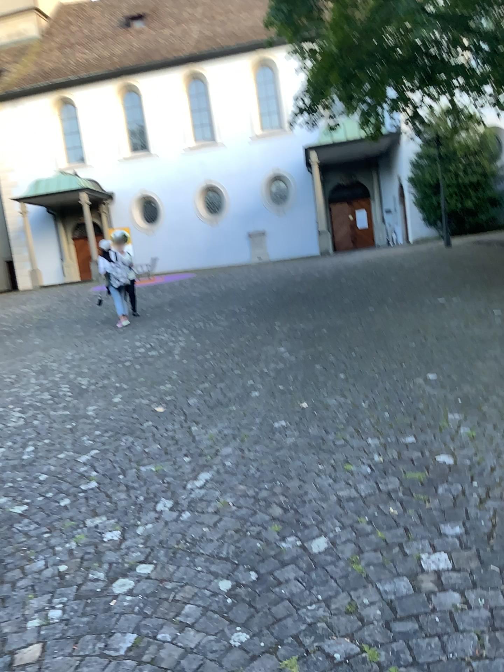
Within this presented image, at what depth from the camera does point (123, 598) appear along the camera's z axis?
7.17ft

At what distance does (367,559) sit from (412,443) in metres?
1.06

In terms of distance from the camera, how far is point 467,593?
6.21 feet

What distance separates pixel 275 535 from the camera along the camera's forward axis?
244 cm

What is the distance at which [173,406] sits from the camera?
451 centimetres

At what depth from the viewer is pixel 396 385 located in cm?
411

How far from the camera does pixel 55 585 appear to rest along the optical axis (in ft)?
7.70

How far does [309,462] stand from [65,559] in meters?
1.33

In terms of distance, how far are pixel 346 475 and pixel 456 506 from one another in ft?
2.00

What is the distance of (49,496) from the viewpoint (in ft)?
10.6

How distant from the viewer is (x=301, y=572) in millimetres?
2160

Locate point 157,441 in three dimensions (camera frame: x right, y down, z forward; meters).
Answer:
(-0.64, 0.77, 3.82)

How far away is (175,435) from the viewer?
3.87 m

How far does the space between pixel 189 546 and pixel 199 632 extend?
1.84 feet

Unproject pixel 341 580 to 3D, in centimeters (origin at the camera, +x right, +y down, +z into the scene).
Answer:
(34, 93, 207)

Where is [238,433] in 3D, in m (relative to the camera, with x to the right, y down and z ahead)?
(-0.08, 0.70, 3.72)

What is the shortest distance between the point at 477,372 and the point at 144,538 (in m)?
2.71
